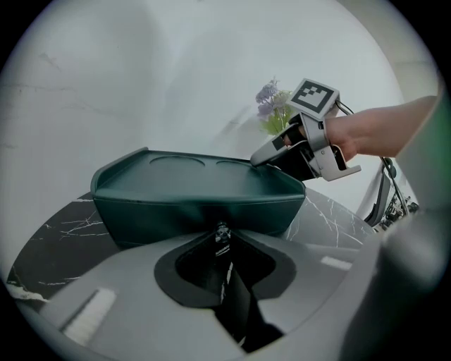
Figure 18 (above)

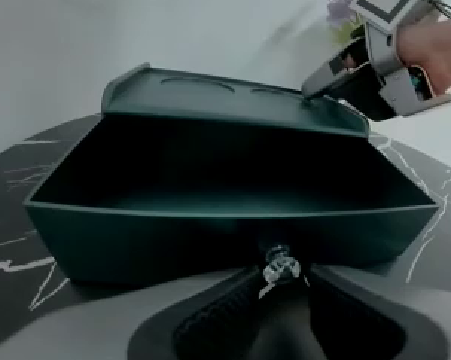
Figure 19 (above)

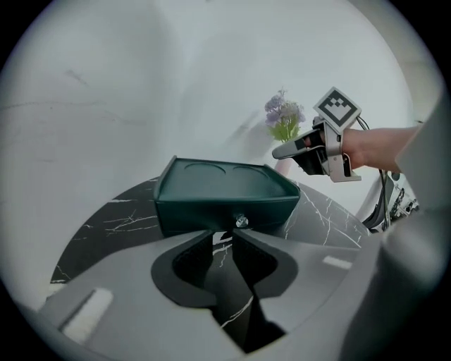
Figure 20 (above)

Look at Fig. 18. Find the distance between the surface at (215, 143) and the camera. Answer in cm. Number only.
40.0
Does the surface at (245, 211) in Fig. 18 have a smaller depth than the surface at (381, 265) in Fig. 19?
Yes
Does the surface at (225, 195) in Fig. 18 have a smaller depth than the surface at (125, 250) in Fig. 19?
Yes
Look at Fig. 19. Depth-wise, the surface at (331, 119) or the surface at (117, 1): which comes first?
surface at (331, 119)
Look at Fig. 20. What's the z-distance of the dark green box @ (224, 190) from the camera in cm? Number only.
16.6
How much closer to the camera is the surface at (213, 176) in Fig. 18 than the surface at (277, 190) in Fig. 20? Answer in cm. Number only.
5.5
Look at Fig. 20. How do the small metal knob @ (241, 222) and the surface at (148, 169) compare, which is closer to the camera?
small metal knob @ (241, 222)
